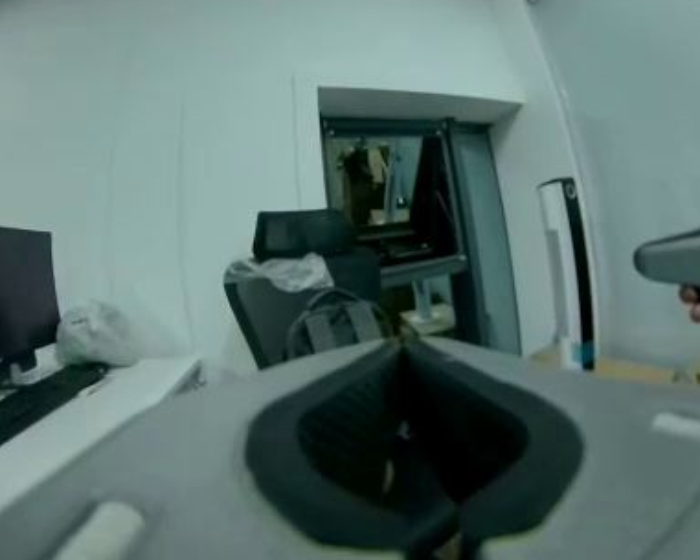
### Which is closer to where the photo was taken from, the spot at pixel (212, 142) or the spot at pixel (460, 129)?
the spot at pixel (212, 142)

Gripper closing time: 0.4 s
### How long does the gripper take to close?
0.4 s

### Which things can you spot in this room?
I can see a monitor, a keyboard, plastic bags, a desk, an office chair, a backpack and a tall white and black device.

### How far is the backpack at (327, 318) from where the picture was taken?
75.0 cm

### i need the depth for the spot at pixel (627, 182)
86.4 cm

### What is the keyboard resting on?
The keyboard is on the white desk at the left.

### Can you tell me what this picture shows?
It shows a pale-walled room seen past a dark gripper, with a desk and monitor on the left, an office chair holding a backpack in the middle, and a dark-framed opening behind it.

